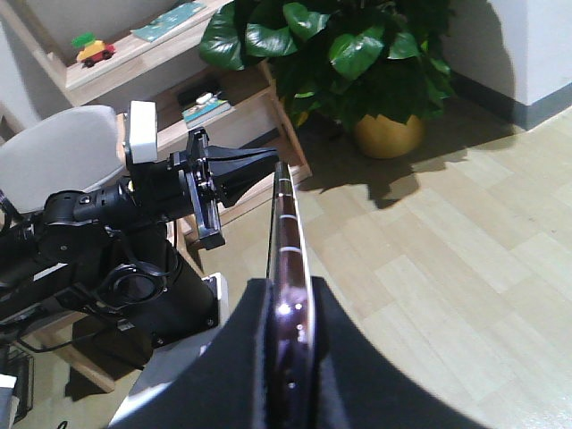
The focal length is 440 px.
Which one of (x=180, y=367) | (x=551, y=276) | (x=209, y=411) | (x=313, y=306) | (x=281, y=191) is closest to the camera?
(x=209, y=411)

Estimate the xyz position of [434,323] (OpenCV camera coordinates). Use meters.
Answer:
(0.433, 0.362, 1.305)

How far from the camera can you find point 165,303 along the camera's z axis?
0.498m

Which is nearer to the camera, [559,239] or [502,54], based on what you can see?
[559,239]

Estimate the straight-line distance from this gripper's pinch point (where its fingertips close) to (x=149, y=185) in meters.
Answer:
0.339

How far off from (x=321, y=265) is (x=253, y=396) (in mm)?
1551

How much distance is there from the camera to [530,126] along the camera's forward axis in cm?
160.6

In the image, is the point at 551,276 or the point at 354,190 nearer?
the point at 551,276

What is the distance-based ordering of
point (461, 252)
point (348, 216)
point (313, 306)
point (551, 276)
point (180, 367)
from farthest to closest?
point (348, 216) > point (461, 252) > point (551, 276) > point (180, 367) > point (313, 306)

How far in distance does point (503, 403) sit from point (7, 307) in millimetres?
1117

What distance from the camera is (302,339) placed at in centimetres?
8.7

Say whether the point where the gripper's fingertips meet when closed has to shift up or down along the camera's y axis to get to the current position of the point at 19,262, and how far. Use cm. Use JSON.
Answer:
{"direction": "down", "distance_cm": 3.1}

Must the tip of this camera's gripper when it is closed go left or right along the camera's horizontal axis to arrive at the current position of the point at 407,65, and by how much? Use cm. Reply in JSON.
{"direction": "right", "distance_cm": 33.9}

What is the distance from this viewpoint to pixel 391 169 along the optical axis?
1734 millimetres

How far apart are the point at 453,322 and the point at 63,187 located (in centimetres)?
130.6

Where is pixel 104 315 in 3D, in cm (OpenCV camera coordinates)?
(-20.0, 12.6, 48.7)

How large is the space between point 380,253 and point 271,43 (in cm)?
79.1

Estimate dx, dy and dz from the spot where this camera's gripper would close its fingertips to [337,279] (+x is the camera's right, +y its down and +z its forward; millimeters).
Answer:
(174, 243, 1413)

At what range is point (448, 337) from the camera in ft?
4.152

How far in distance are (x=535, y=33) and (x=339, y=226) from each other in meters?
0.899

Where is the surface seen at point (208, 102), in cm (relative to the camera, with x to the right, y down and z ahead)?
(-29.0, -36.5, 164.5)

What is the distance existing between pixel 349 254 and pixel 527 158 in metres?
0.689

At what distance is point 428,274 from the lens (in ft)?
4.681

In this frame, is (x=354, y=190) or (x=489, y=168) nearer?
(x=489, y=168)

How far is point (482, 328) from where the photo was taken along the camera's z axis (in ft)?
4.107

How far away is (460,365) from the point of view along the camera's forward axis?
1.203m

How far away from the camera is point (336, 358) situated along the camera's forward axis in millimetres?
78
